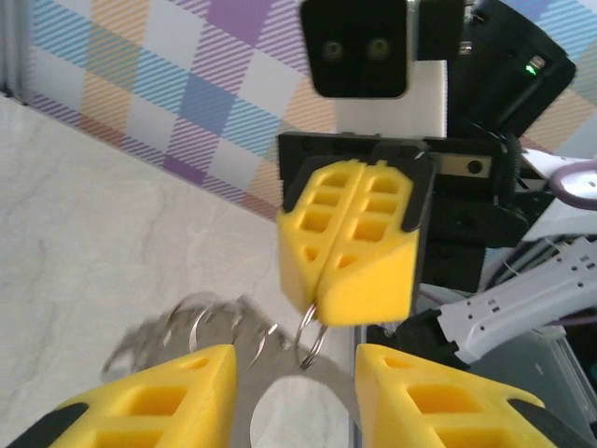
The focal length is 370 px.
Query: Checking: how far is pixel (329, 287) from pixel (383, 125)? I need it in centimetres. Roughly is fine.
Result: around 9cm
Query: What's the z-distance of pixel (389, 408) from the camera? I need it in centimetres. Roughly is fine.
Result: around 7cm
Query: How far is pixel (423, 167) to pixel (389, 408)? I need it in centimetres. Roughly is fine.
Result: around 9cm
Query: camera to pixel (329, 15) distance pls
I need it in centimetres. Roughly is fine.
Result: around 13cm
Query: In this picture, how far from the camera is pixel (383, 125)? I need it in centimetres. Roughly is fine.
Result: around 16cm
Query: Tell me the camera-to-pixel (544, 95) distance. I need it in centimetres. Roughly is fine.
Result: around 20cm
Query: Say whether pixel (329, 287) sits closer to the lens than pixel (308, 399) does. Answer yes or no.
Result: yes
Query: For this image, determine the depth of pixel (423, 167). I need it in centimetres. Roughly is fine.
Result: around 14cm
